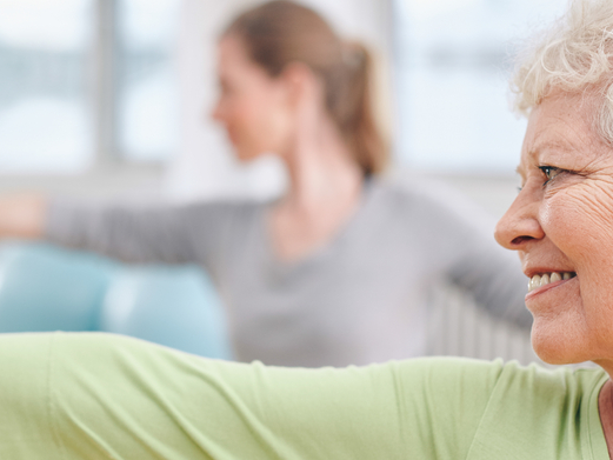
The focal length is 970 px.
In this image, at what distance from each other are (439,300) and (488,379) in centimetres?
201

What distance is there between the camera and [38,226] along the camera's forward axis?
2.03 metres

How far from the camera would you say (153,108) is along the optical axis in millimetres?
3956

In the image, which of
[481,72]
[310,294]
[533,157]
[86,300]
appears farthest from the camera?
[481,72]

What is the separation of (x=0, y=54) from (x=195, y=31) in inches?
25.8

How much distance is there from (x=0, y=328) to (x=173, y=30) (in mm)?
1646

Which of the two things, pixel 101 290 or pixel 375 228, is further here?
pixel 101 290

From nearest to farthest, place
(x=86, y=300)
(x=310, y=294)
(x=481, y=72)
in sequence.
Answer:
1. (x=310, y=294)
2. (x=86, y=300)
3. (x=481, y=72)

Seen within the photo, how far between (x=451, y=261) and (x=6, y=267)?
1486mm

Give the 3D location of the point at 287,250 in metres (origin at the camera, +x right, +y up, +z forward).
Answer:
(-0.04, -0.04, 1.87)

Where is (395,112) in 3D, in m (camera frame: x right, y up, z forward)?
(0.33, 0.44, 3.62)

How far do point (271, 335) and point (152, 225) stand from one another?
384mm

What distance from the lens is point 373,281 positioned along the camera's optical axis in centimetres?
180

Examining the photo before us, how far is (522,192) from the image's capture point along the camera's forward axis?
97 cm

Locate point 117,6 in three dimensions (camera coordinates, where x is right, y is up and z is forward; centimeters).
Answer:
(-76, 90, 387)

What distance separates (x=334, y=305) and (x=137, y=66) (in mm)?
2450

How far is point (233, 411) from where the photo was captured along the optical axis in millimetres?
1003

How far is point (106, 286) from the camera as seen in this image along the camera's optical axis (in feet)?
9.59

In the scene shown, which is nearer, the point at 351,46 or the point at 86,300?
the point at 351,46

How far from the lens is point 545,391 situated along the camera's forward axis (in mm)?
998

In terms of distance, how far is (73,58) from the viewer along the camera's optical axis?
3914 mm

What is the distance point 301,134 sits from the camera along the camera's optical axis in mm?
2000
